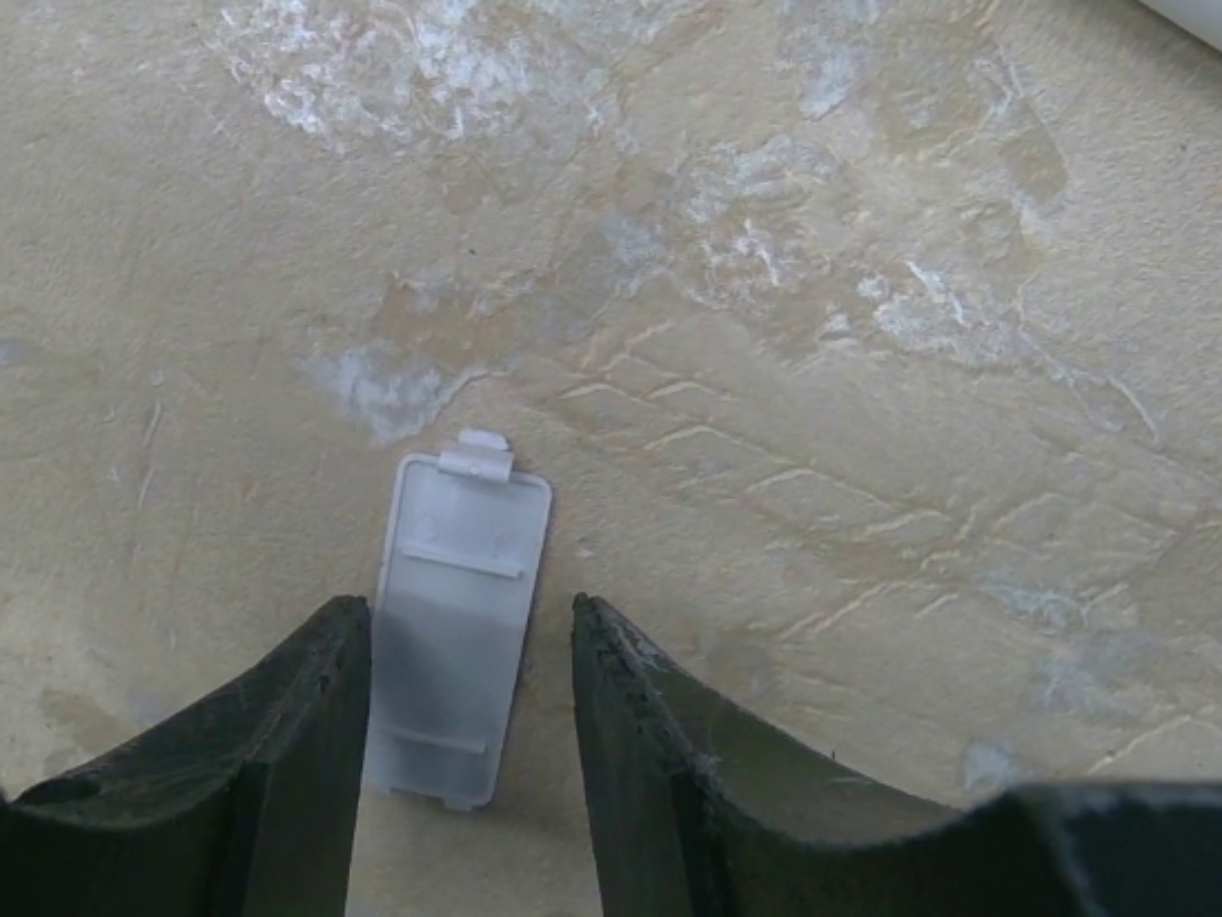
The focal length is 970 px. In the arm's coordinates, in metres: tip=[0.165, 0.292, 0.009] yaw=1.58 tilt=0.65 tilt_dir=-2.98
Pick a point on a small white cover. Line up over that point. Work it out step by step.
Small white cover: at (468, 519)
Where the gripper would land: (473, 617)
Gap right in the picture ≈ -0.001 m
Gap up in the picture ≈ 0.015 m
Picture right, in the arm's axes = (cos(yaw), sin(yaw)) = (cos(1.58), sin(1.58)) = (-0.009, 1.000)
Picture up, in the arm's axes = (-sin(yaw), cos(yaw)) = (-1.000, -0.009)
Move = gap right × picture right + gap up × picture up = -0.001 × (-0.009, 1.000) + 0.015 × (-1.000, -0.009) = (-0.015, -0.001) m
Target = tip + move = (0.165, 0.292) + (-0.015, -0.001) = (0.150, 0.291) m
Distance to move = √((-0.015)² + (-0.001)²) = 0.015 m
Lined up before the move (within 0.02 m)? 0.015 < 0.02, so yes
